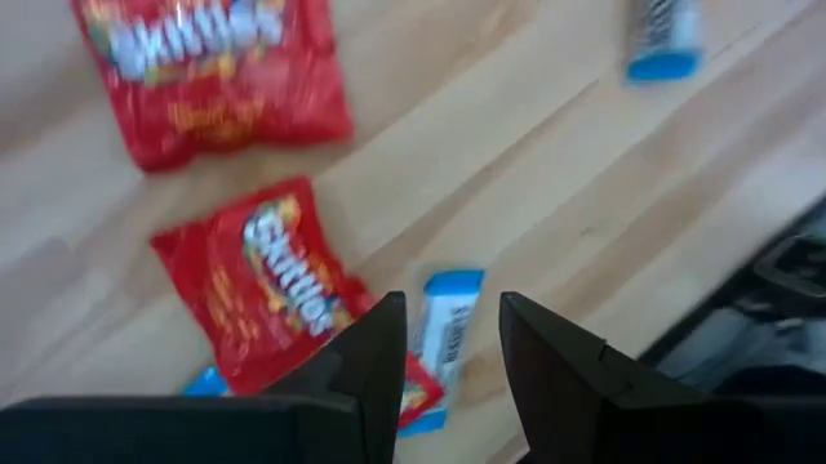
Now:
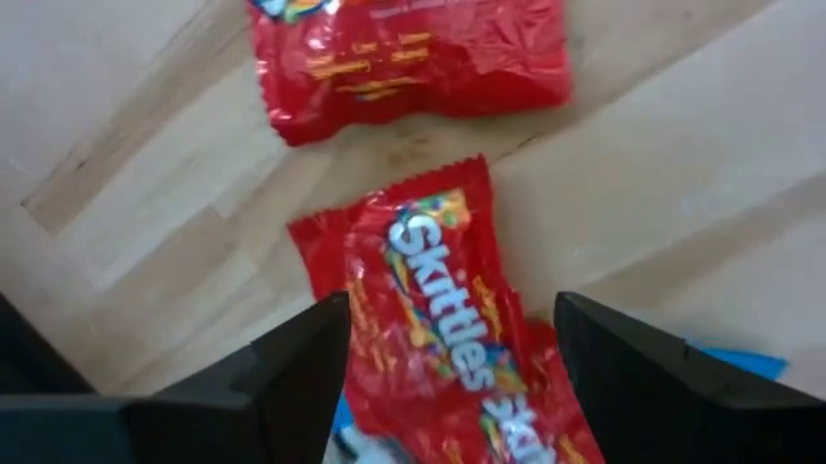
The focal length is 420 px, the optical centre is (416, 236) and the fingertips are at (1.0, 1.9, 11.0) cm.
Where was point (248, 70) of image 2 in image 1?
[100, 116]
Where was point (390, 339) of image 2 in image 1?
[253, 312]
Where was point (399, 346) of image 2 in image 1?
[260, 315]
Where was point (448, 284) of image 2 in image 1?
[291, 261]
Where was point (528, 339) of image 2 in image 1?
[350, 289]
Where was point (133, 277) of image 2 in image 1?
out of view
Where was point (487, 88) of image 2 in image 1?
[301, 129]
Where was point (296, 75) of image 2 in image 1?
[153, 121]
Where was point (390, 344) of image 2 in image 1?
[253, 316]
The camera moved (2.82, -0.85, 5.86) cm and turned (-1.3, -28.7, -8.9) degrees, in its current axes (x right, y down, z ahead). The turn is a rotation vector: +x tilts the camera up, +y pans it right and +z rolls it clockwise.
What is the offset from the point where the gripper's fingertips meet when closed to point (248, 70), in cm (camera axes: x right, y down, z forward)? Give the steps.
Same point in image 1: (100, 116)
Lens distortion: small
Corrected for the turn = (100, 116) rotated by (1.3, 28.7, 8.9) degrees = (371, 104)
Disparity in x = 371 - 248 = 123 px
Pixels from centre = 371 - 416 = -45 px
Depth = (focal length * move right - pixels from centre * move ahead) / disparity = (420 * 2.82 - (-45) * 5.86) / 123 = (1184.4 - (-263.7)) / 123 = 1448.1 / 123 = 11.8 cm
Right of the camera = (x - centre x) * depth / focal length = (248 - 416) * 11.8 / 420 = -4.7 cm
Down from the camera = (y - centre y) * depth / focal length = (70 - 236) * 11.8 / 420 = -4.7 cm
Offset = (right, down, depth) - fingertips = (-4.7, -4.7, 11.8) - (1.0, 1.9, 11.0) = (-5.7, -6.6, 0.8) cm
Between the fingers? no
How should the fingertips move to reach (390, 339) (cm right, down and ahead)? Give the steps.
Same point in image 1: (253, 312)
Lens distortion: small
Corrected for the turn = (253, 312) rotated by (1.3, 28.7, 8.9) degrees = (462, 289)
Disparity in x = 462 - 390 = 72 px
Pixels from centre = 462 - 416 = 46 px
Depth = (focal length * move right - pixels from centre * move ahead) / disparity = (420 * 2.82 - 46 * 5.86) / 72 = (1184.4 - 269.56) / 72 = 914.84 / 72 = 12.7 cm
Right of the camera = (x - centre x) * depth / focal length = (390 - 416) * 12.7 / 420 = -0.8 cm
Down from the camera = (y - centre y) * depth / focal length = (339 - 236) * 12.7 / 420 = 3.1 cm
Offset = (right, down, depth) - fingertips = (-0.8, 3.1, 12.7) - (1.0, 1.9, 11.0) = (-1.8, 1.2, 1.7) cm
Between the fingers? maybe
